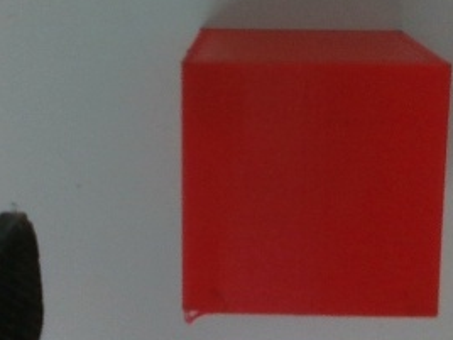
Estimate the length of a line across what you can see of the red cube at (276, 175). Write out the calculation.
Physical size ≈ 5.0 cm
Edge pixels: (183, 175), (445, 175)
Apparent size = 445 - 183 = 262 px
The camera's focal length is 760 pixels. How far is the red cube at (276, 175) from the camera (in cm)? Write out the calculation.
Distance from the camera = focal length × physical size / apparent size = 760 × 5.0 / 262 = 14.5 cm
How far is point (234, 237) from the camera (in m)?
0.149
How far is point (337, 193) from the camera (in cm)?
14.6
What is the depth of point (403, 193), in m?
0.146
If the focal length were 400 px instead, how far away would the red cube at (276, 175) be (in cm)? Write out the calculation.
Distance from the camera = focal length × physical size / apparent size = 400 × 5.0 / 262 = 7.6 cm
